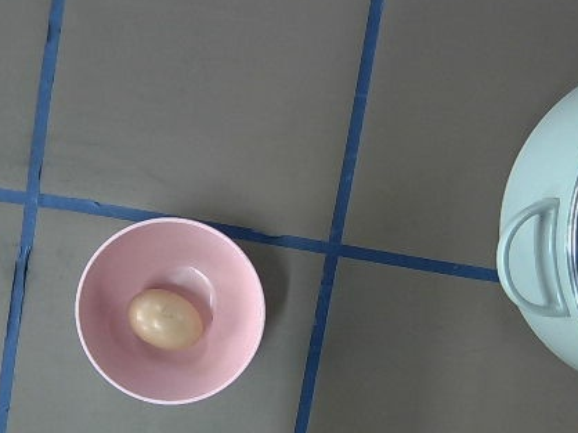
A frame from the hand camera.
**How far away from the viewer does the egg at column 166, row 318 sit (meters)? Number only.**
0.477

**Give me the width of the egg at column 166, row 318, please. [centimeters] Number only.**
4.2

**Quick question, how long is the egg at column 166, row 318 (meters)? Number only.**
0.058

